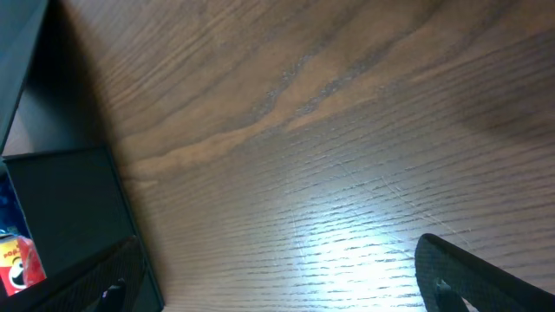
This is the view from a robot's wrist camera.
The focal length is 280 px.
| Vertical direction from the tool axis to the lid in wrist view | up |
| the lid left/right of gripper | left |
